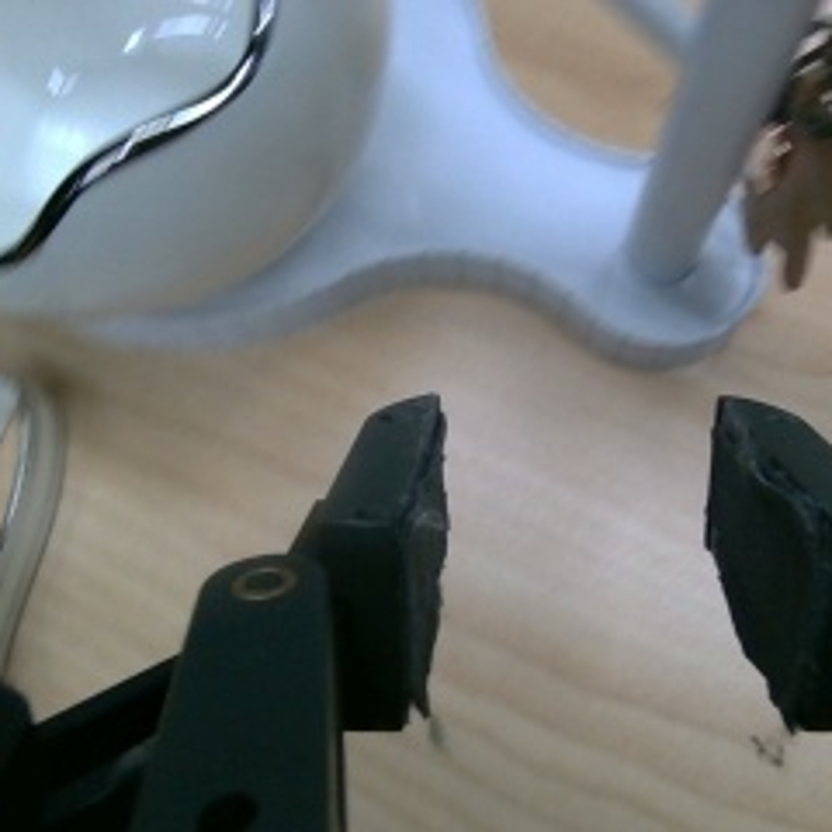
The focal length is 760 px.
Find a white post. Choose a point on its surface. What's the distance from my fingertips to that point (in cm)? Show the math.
Where the fingertips would meet: pixel (578, 459), depth ≈ 11.2 cm
White post: pixel (674, 199), depth ≈ 17.2 cm
Forward = object depth - fingertip depth = 17.2 - 11.2 = 6.0 cm
Right of the fingertips ≈ 2.7 cm
Down from the fingertips ≈ -5.6 cm
Total distance = √(forward² + right² + down²) = √(6.0² + 2.7² + (-5.6)²) = 8.6 cm
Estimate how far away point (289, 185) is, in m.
0.152
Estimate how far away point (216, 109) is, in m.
0.126
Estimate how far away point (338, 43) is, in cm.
14.3
